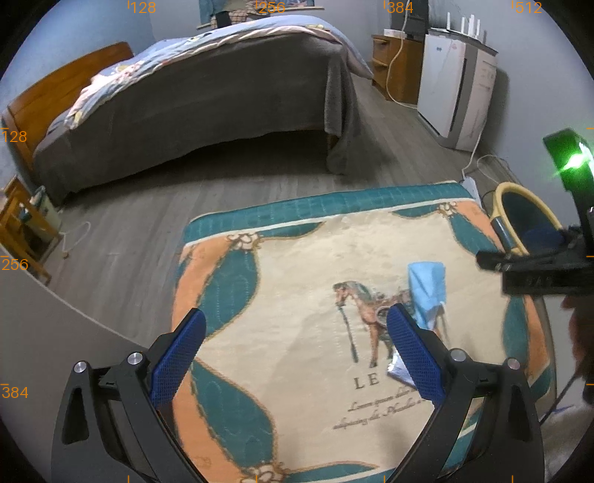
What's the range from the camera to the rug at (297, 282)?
27.5 cm
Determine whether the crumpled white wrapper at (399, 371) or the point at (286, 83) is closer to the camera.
the crumpled white wrapper at (399, 371)
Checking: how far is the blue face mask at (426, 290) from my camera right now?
22.2 cm
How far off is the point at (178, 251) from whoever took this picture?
61.4 cm
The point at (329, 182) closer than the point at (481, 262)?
no
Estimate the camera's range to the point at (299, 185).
73.4 cm
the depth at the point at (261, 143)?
92.5 cm
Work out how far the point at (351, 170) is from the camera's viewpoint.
77.0 cm
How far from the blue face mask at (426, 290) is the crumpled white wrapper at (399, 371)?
9.4 cm
